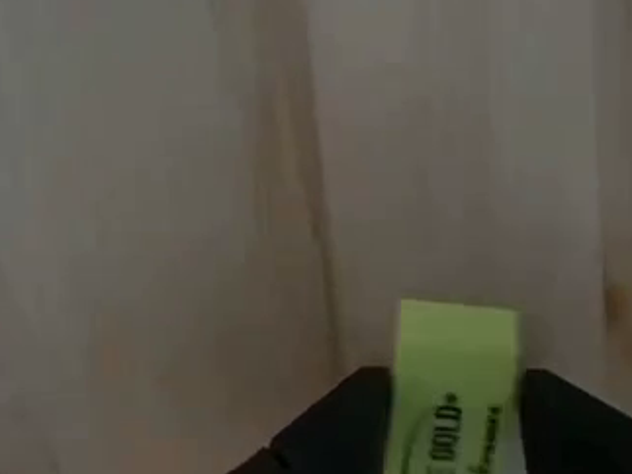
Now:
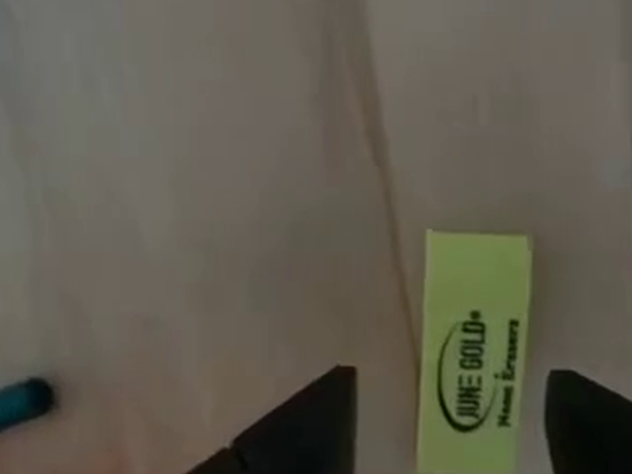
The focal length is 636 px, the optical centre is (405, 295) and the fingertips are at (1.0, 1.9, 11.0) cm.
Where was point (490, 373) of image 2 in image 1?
[464, 466]
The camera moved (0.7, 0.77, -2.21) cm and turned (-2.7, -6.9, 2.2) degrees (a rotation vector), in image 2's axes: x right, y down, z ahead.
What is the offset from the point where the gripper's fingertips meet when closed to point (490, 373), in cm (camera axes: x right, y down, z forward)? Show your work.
Match in image 1: (464, 466)
Lens distortion: small
With the camera's turn undone = (464, 466) rotated by (2.7, 6.9, -2.2) degrees = (547, 433)
Shift in y = 433 - 373 = 60 px
Pixels from centre = 433 - 295 = 138 px
Depth = (focal length * move down - pixels from centre * move ahead) / shift = (636 * 0.77 - 138 * (-2.21)) / 60 = (489.72 - (-304.98)) / 60 = 794.7 / 60 = 13.2 cm
Right of the camera = (x - centre x) * depth / focal length = (490 - 405) * 13.2 / 636 = 1.8 cm
Down from the camera = (y - centre y) * depth / focal length = (373 - 295) * 13.2 / 636 = 1.6 cm
Offset = (right, down, depth) - fingertips = (1.8, 1.6, 13.2) - (1.0, 1.9, 11.0) = (0.8, -0.3, 2.2) cm
Between the fingers? no
